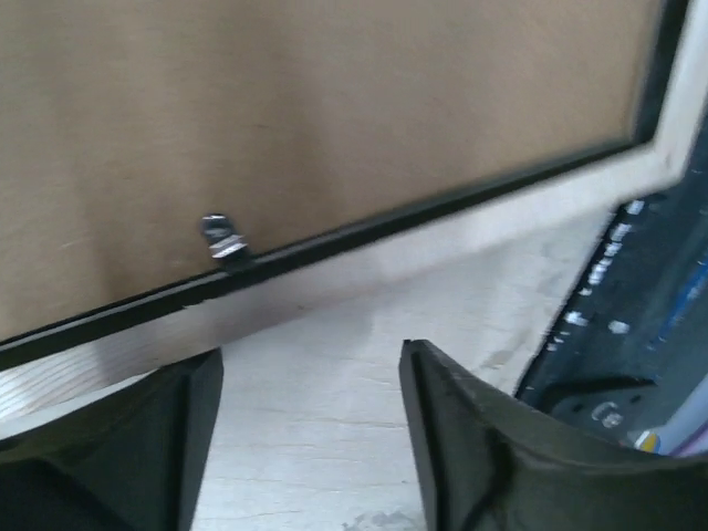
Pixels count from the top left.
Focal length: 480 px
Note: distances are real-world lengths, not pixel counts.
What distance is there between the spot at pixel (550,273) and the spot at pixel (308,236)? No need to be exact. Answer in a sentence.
The 3D distance between the spot at pixel (550,273) and the spot at pixel (308,236) comes to 10 cm.
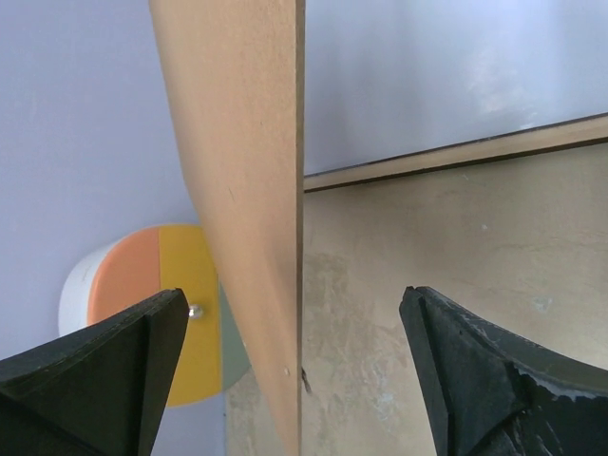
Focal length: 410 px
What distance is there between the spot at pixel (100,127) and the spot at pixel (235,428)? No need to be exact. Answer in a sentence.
The 3D distance between the spot at pixel (100,127) and the spot at pixel (235,428) comes to 54 cm.
